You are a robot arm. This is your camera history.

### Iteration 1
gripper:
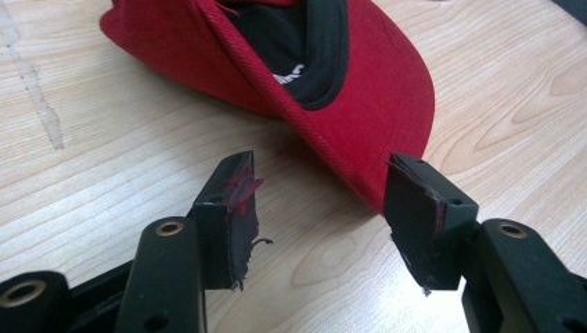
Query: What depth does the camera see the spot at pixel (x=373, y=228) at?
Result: 182 mm.
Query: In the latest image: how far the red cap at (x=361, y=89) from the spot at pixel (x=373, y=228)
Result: 91 mm.
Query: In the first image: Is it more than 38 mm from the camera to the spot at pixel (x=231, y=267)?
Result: Yes.

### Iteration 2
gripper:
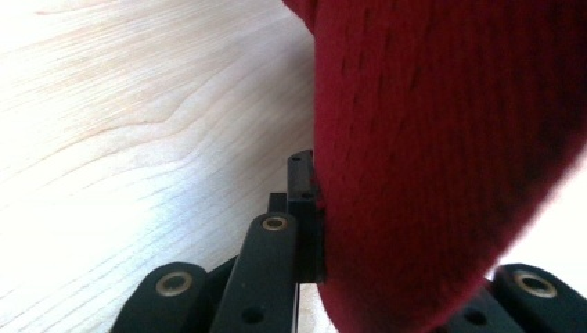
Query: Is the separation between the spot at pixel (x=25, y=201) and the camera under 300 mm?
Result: Yes.

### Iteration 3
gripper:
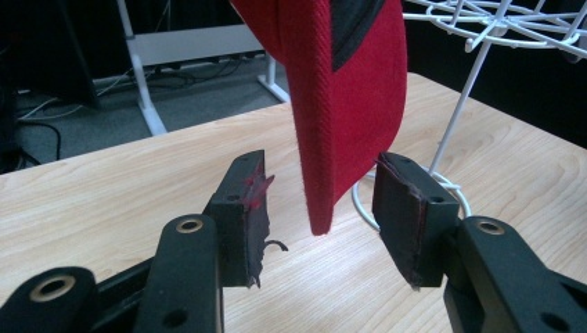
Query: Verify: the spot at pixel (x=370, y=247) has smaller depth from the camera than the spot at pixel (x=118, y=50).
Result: Yes.
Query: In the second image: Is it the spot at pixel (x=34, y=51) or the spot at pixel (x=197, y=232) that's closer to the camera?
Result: The spot at pixel (x=197, y=232).
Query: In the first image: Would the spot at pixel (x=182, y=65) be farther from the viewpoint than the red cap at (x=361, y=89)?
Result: No.
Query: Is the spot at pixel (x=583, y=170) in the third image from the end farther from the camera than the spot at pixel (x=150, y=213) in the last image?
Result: No.
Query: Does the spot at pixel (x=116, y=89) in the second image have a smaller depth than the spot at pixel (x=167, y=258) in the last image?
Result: No.
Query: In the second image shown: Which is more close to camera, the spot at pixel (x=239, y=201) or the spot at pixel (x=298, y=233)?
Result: The spot at pixel (x=298, y=233).
